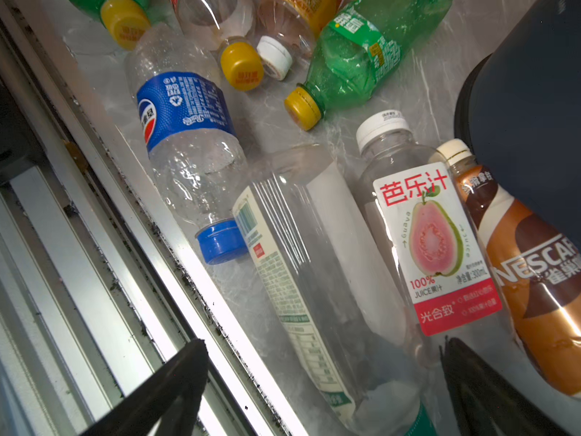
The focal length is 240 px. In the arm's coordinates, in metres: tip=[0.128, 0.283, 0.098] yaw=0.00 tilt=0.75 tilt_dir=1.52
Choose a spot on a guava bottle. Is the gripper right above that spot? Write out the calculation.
Guava bottle: pixel (430, 233)
Going straight down, the gripper lands at: (320, 339)
Error right in the picture ≈ 0.067 m
Error up in the picture ≈ 0.051 m
Picture right, in the arm's axes = (cos(yaw), sin(yaw)) = (cos(0.00), sin(0.00)) = (1.000, 0.000)
Picture up, in the arm's axes = (-sin(yaw), cos(yaw)) = (0.000, 1.000)
Move = error right × picture right + error up × picture up = 0.067 × (1.000, 0.000) + 0.051 × (0.000, 1.000) = (0.067, 0.051) m
Target = tip + move = (0.128, 0.283) + (0.067, 0.051) = (0.195, 0.334) m
Distance to move = √(0.067² + 0.051²) = 0.084 m
Lined up (within 0.02 m)? 0.084 ≥ 0.02, so no
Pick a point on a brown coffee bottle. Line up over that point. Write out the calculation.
Brown coffee bottle: pixel (550, 287)
Going straight down, the gripper lands at: (320, 339)
Error right in the picture ≈ 0.130 m
Error up in the picture ≈ 0.021 m
Picture right, in the arm's axes = (cos(yaw), sin(yaw)) = (cos(0.00), sin(0.00)) = (1.000, 0.000)
Picture up, in the arm's axes = (-sin(yaw), cos(yaw)) = (0.000, 1.000)
Move = error right × picture right + error up × picture up = 0.130 × (1.000, 0.000) + 0.021 × (0.000, 1.000) = (0.130, 0.021) m
Target = tip + move = (0.128, 0.283) + (0.130, 0.021) = (0.258, 0.304) m
Distance to move = √(0.130² + 0.021²) = 0.132 m
Lined up already (within 0.02 m)? 0.132 ≥ 0.02, so no
